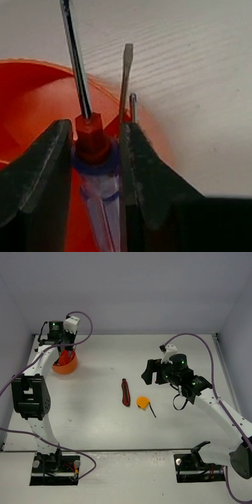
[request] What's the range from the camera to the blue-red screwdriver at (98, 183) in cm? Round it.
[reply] about 15 cm
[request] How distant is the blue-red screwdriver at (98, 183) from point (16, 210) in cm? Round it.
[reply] about 7 cm
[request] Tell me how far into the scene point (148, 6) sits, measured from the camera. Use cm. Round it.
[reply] about 29 cm
